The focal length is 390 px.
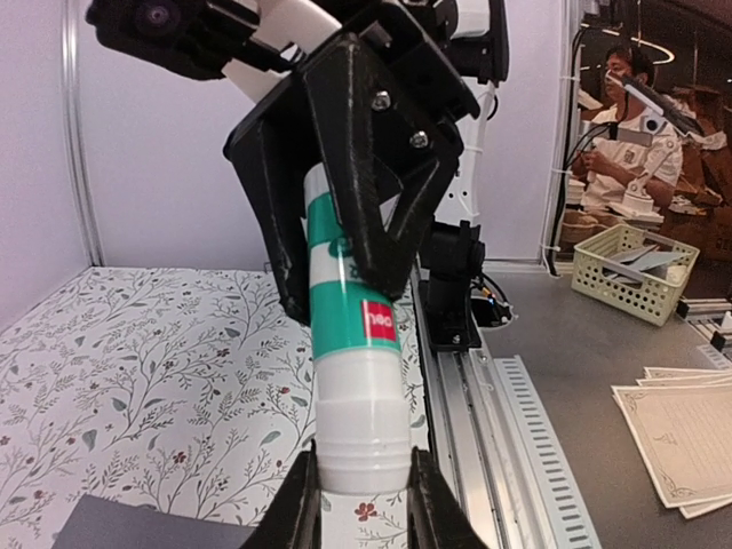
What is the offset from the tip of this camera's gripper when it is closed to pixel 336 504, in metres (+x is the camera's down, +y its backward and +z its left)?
(0.146, -0.193, 0.022)

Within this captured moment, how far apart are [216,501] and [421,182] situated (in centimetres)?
31.1

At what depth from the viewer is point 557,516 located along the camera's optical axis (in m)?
0.257

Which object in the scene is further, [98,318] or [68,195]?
[68,195]

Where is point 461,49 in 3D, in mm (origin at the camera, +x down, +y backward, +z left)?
(-275, -426, -124)

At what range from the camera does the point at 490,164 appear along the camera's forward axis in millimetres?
691

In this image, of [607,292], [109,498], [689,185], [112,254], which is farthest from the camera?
[689,185]

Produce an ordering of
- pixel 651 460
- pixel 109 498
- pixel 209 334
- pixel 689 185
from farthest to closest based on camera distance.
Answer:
pixel 689 185 > pixel 209 334 > pixel 651 460 > pixel 109 498

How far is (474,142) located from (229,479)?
46.1 cm

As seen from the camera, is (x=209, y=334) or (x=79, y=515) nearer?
(x=79, y=515)

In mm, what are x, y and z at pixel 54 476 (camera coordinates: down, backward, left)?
(206, -266, 306)

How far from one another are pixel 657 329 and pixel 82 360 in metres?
0.882

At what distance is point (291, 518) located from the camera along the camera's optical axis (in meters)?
0.063

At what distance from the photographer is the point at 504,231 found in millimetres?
742

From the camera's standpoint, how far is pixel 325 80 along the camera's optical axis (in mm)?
113

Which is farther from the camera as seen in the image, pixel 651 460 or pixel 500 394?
pixel 500 394

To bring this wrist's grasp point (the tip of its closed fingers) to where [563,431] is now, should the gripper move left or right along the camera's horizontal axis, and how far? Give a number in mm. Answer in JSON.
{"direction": "right", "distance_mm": 211}

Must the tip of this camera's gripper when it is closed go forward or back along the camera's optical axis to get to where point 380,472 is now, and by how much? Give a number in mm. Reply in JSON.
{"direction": "back", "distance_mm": 17}

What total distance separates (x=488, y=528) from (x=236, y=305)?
18.99 inches

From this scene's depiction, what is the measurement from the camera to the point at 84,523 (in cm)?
22.6

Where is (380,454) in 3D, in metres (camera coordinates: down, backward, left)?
(0.040, -0.078, -0.004)

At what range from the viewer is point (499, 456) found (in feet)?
1.079

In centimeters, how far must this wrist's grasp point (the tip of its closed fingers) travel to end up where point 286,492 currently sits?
2.8

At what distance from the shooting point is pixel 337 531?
0.263 meters

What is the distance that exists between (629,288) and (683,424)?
0.283 m

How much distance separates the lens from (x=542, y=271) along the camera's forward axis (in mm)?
727

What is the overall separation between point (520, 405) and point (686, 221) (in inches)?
138.24
